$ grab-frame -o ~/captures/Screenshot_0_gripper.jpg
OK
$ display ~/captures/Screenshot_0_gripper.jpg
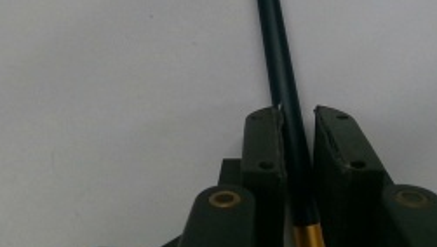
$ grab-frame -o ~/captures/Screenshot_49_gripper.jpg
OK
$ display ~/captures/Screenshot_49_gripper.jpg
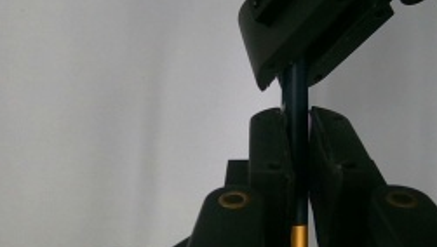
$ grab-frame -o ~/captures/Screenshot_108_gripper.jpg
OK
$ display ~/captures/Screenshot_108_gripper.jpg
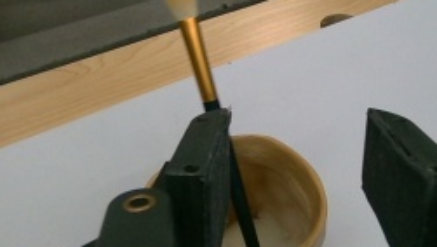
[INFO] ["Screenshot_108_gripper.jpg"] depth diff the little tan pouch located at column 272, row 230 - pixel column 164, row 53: -16 cm
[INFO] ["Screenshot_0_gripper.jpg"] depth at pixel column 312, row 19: 11 cm
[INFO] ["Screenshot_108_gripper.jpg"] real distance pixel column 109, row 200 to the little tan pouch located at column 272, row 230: 10 cm
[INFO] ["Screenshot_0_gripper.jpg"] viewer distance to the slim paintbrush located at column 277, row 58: 11 cm
